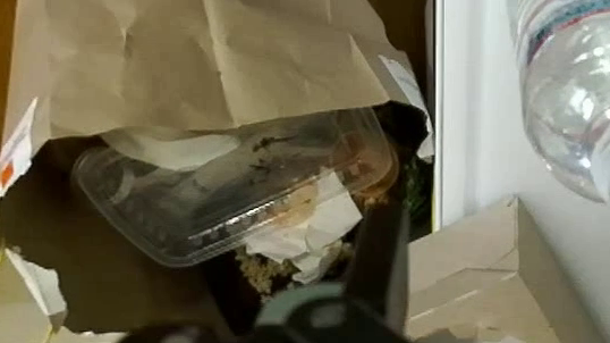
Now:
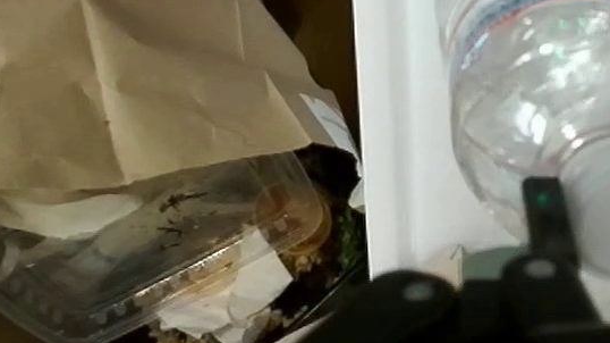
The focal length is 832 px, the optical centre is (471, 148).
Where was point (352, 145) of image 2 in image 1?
[422, 104]
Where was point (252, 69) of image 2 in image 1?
[338, 31]
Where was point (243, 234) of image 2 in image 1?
[320, 175]
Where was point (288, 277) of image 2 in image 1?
[358, 215]
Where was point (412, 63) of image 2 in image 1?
[486, 42]
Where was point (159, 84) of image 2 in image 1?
[261, 42]
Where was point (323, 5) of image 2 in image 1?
out of view
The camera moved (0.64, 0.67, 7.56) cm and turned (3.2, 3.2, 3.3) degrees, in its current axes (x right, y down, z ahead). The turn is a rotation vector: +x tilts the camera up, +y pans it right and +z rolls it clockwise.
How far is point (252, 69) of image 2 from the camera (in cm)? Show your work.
Same point in image 1: (338, 31)
Lens distortion: small
Without the rotation = (338, 31) rotated by (-3.2, -3.2, -3.3) degrees = (286, 86)
Disparity in x = 286 - 252 = 34 px
Pixels from centre = 286 - 471 = -185 px
Depth = (focal length · move right - pixels from centre · move ahead) / disparity = (832 · 0.64 - (-185) · 7.56) / 34 = (532.48 - (-1398.6)) / 34 = 1931.08 / 34 = 56.8 cm
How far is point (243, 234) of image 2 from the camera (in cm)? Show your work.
Same point in image 1: (320, 175)
Lens distortion: small
Without the rotation = (320, 175) rotated by (-3.2, -3.2, -3.3) degrees = (274, 232)
Disparity in x = 274 - 243 = 31 px
Pixels from centre = 274 - 471 = -197 px
Depth = (focal length · move right - pixels from centre · move ahead) / disparity = (832 · 0.64 - (-197) · 7.56) / 31 = (532.48 - (-1489.32)) / 31 = 2021.8 / 31 = 65.2 cm
